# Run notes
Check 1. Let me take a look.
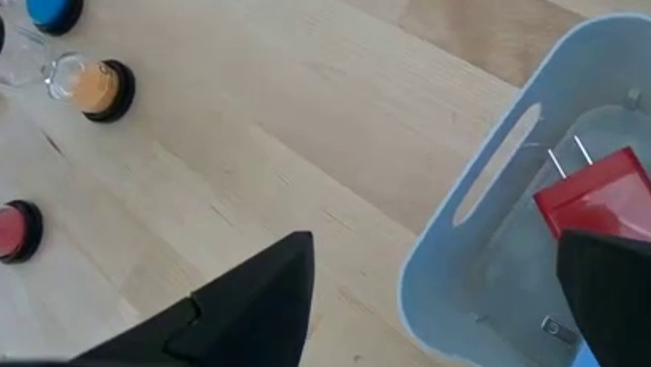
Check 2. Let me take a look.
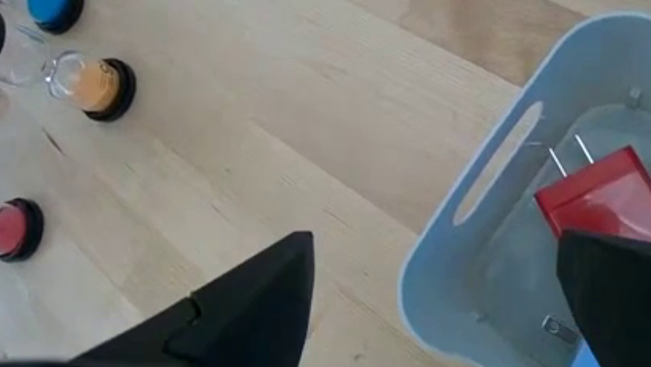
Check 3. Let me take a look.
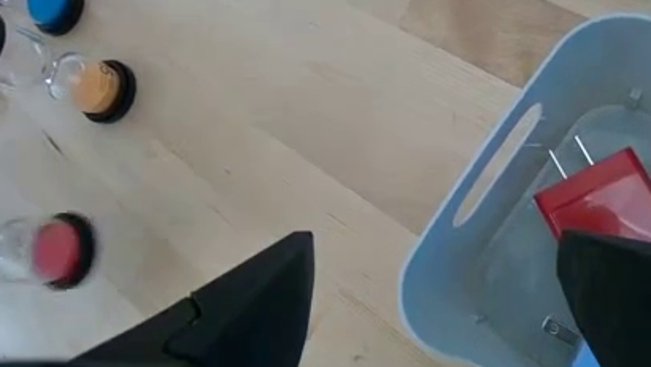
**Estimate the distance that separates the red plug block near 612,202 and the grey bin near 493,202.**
Approx. 4.9 cm.

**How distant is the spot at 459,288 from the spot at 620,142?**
Approx. 10.3 cm.

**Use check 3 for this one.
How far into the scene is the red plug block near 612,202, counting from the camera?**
Approx. 19.8 cm.

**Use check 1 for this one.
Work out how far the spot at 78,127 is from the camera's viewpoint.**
Approx. 40.1 cm.

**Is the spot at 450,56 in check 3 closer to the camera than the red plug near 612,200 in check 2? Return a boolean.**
False

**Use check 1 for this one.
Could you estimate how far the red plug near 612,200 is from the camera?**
Approx. 19.8 cm.

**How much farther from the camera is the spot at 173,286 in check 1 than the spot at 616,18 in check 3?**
17.6 cm.

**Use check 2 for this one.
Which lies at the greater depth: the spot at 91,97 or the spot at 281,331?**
The spot at 91,97.

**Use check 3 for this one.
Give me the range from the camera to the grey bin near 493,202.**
Approx. 21.9 cm.

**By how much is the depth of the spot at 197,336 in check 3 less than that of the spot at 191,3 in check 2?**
30.3 cm.

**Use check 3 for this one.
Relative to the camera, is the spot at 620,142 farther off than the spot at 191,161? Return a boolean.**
False

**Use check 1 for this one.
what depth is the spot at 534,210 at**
Approx. 23.9 cm.

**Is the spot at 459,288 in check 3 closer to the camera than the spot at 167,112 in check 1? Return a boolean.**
True

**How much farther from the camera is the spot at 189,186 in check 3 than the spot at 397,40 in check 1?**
5.4 cm.

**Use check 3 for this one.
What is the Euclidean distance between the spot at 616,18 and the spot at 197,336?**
Approx. 16.7 cm.

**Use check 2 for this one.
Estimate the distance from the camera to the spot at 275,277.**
Approx. 8.3 cm.

